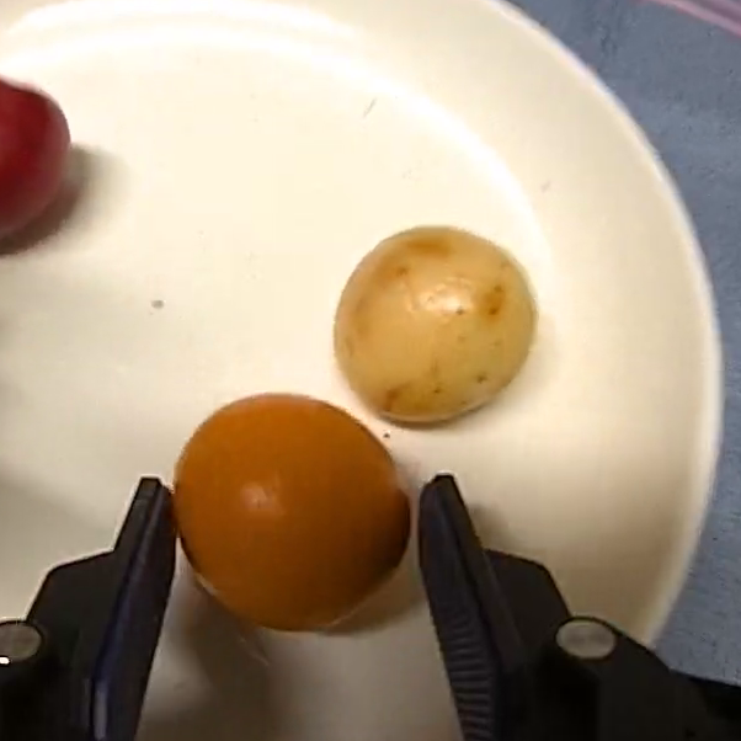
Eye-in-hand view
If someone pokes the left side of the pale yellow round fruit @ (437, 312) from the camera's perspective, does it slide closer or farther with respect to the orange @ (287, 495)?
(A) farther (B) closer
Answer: (A) farther
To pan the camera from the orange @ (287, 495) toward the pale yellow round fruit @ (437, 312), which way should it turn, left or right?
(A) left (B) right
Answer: (B) right
